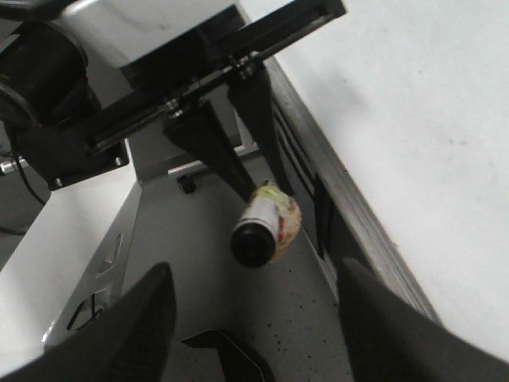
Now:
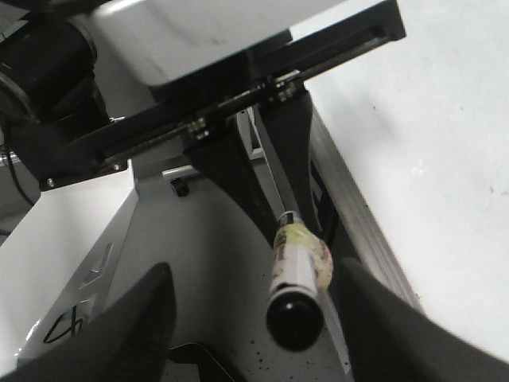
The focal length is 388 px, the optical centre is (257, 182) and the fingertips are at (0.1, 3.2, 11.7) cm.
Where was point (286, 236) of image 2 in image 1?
[257, 193]
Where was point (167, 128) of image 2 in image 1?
[148, 112]
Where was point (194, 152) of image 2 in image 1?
[171, 129]
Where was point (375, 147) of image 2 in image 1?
[349, 117]
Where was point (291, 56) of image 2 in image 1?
[245, 37]
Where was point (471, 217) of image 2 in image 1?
[435, 168]
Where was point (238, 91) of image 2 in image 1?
[204, 73]
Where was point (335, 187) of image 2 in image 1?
[316, 157]
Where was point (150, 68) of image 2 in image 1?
[113, 53]
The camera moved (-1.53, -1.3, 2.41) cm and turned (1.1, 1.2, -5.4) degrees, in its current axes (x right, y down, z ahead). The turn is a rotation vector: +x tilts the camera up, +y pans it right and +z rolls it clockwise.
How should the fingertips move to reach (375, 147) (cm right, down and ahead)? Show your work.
Match in image 1: (349, 117)
Lens distortion: small
With the camera's turn undone = (349, 117) rotated by (-1.1, -1.2, 5.4) degrees = (346, 133)
Disparity in x = 346 - 375 = -29 px
Pixels from centre = 346 - 257 = 89 px
Depth = (focal length * move right - pixels from centre * move ahead) / disparity = (388 * (-1.53) - 89 * 2.41) / (-29) = (-593.64 - 214.49) / (-29) = -808.13 / (-29) = 27.9 cm
Right of the camera = (x - centre x) * depth / focal length = (375 - 257) * 27.9 / 388 = 8.5 cm
Down from the camera = (y - centre y) * depth / focal length = (147 - 182) * 27.9 / 388 = -2.5 cm
From the fingertips = (right, down, depth) - fingertips = (8.5, -2.5, 27.9) - (0.1, 3.2, 11.7) = (8.4, -5.7, 16.2) cm
Between the fingers? no
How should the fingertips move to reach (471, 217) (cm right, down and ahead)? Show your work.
Match in image 1: (435, 168)
Lens distortion: small
With the camera's turn undone = (435, 168) rotated by (-1.1, -1.2, 5.4) degrees = (425, 192)
Disparity in x = 425 - 471 = -46 px
Pixels from centre = 425 - 257 = 168 px
Depth = (focal length * move right - pixels from centre * move ahead) / disparity = (388 * (-1.53) - 168 * 2.41) / (-46) = (-593.64 - 404.88) / (-46) = -998.52 / (-46) = 21.7 cm
Right of the camera: about 11.8 cm
Down from the camera: about 1.9 cm
From the fingertips = (right, down, depth) - fingertips = (11.8, 1.9, 21.7) - (0.1, 3.2, 11.7) = (11.7, -1.3, 10.0) cm
Between the fingers? no
